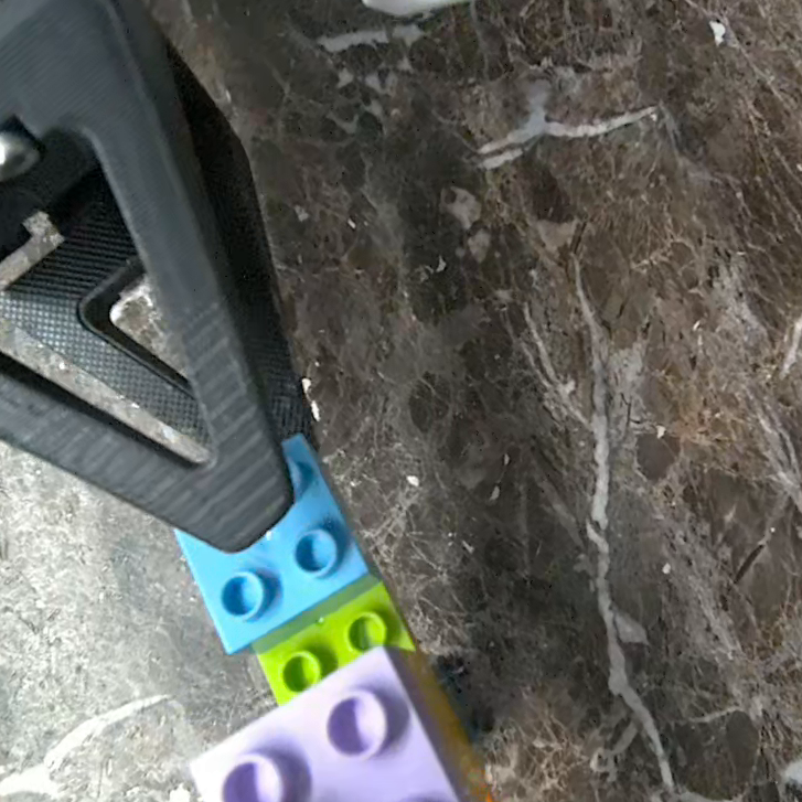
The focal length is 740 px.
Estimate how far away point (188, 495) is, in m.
0.122
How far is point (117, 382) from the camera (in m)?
0.172
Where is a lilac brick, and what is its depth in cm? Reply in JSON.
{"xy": [342, 790], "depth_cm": 10.8}
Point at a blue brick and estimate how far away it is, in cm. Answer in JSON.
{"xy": [262, 584], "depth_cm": 14.2}
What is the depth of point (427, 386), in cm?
26.9
